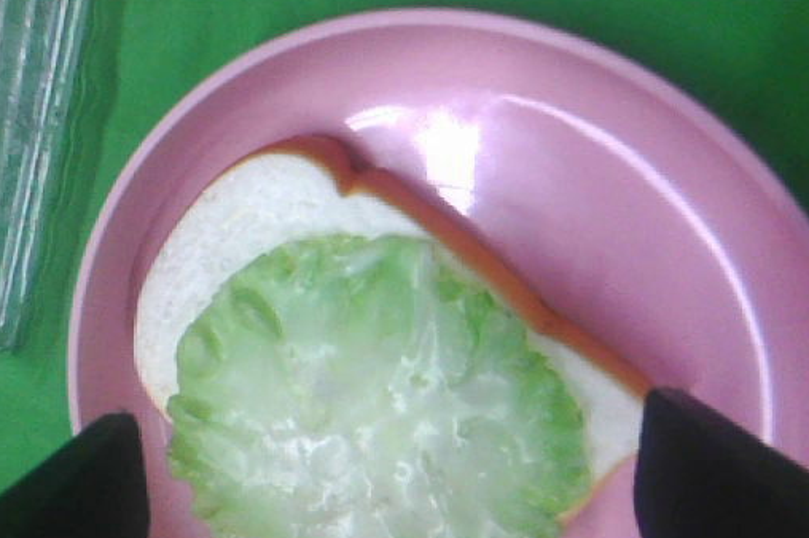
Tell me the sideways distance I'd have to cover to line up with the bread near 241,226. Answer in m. Left by 0.036 metres.
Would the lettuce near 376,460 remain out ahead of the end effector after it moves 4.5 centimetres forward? Yes.
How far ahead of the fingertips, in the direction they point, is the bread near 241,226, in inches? Around 4.6 inches.
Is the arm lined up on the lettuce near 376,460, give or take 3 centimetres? No.
